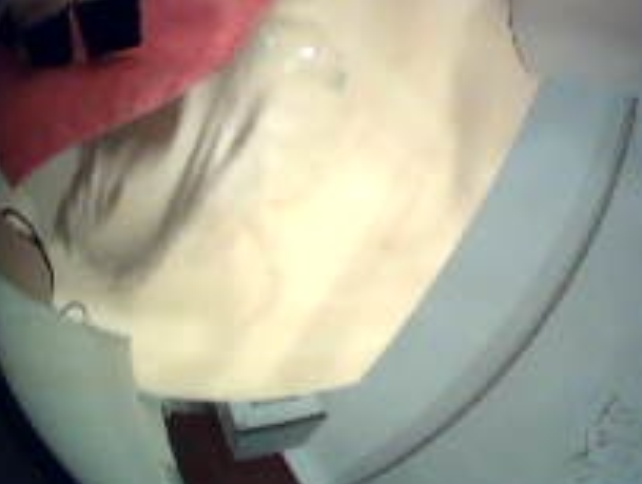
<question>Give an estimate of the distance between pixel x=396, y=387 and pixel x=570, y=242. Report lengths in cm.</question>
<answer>approx 75.7 cm</answer>
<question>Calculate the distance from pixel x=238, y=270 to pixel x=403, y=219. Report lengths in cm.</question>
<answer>That's roughly 15.1 cm.</answer>
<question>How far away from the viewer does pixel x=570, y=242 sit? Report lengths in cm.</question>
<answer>Estimated at 41.8 cm.</answer>
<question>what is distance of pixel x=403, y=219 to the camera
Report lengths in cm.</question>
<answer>The camera is 22.1 cm from pixel x=403, y=219.</answer>
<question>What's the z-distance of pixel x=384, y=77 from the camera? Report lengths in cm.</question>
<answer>About 13.3 cm.</answer>
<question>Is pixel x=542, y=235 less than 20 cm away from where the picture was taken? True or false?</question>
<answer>False</answer>
